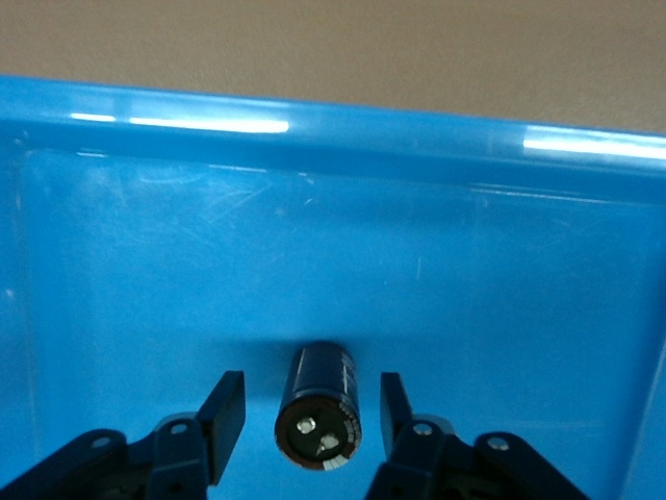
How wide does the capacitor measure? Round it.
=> 1 in
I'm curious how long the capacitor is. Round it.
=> 2 in
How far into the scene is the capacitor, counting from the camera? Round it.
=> 5 in
